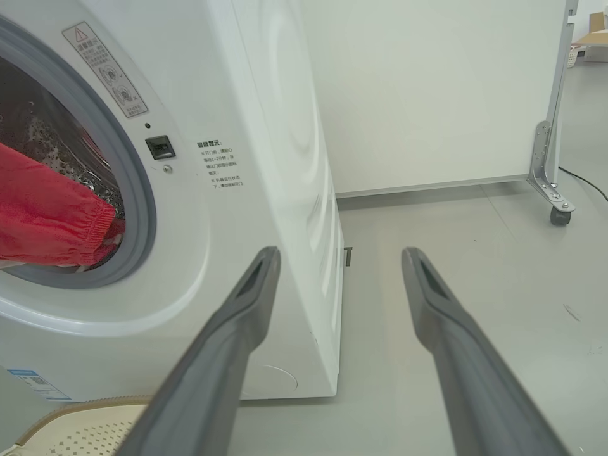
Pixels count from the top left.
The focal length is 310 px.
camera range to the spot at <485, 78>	71.5cm.
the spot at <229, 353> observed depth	6.8cm.
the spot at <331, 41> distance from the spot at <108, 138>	61.2cm.
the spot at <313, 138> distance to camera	51.9cm.
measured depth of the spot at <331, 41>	71.9cm.
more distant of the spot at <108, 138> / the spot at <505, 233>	The spot at <505, 233>.
